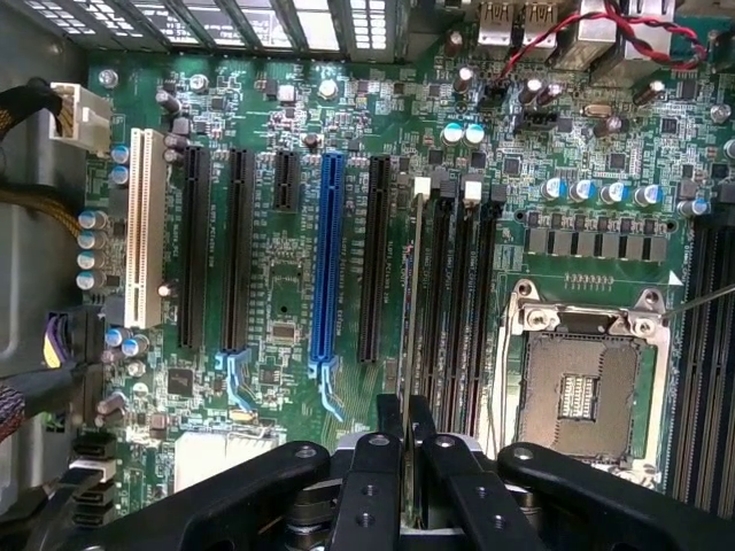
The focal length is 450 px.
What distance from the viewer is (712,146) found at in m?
0.195

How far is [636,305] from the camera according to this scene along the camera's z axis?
20.0 centimetres

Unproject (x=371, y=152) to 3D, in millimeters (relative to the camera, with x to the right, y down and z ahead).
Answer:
(2, -57, 201)

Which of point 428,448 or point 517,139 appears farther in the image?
point 517,139

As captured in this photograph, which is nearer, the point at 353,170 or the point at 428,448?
the point at 428,448

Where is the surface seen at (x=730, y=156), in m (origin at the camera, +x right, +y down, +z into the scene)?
(0.158, -0.054, 0.194)

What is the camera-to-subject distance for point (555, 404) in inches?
7.96

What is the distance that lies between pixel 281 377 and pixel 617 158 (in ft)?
0.586

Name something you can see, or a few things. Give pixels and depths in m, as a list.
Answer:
- ram [409, 311]: 0.200 m

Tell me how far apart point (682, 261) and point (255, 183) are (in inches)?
7.62

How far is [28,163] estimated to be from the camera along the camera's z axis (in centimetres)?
18.6

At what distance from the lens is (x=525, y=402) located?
203mm

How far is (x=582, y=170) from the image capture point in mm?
198

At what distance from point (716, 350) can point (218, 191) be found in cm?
23.1

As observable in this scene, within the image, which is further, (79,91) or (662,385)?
(662,385)

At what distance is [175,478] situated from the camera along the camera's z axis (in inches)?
8.02

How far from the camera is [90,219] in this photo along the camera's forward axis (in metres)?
0.199

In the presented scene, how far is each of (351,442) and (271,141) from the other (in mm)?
140
